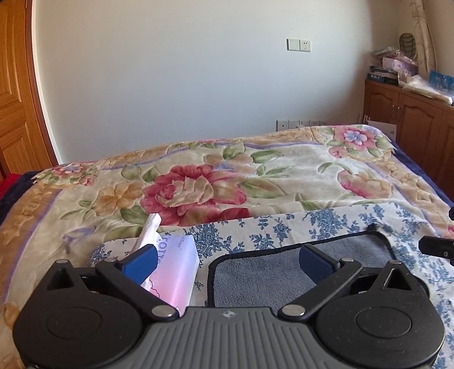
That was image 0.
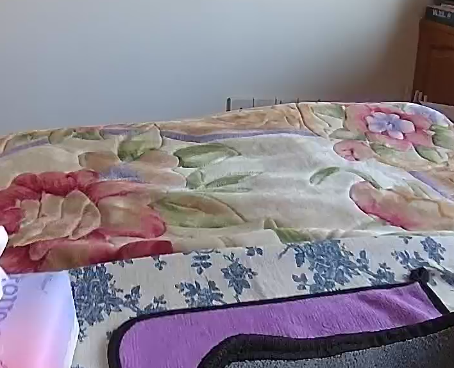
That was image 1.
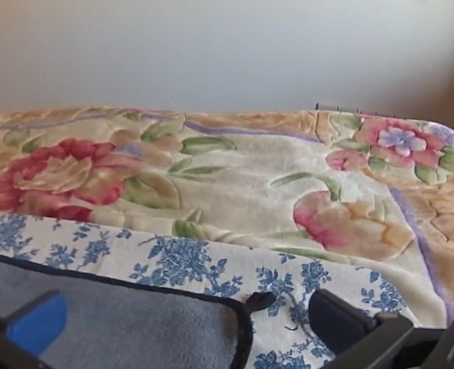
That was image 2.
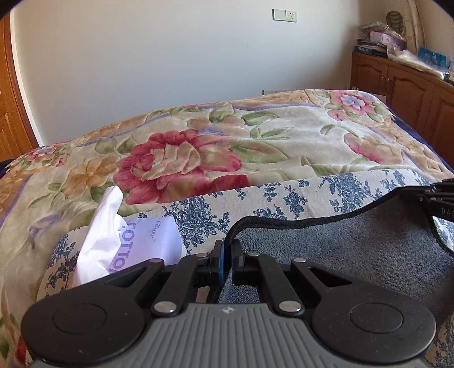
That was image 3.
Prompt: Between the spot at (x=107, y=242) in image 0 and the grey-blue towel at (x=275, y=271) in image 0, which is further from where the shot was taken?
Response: the spot at (x=107, y=242) in image 0

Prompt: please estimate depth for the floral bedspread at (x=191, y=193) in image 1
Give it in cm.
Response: 60.7cm

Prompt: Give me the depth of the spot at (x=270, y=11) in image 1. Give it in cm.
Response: 151.8cm

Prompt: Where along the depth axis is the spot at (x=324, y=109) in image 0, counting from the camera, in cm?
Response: 143.5cm

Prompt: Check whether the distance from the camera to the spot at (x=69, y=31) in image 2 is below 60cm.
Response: no

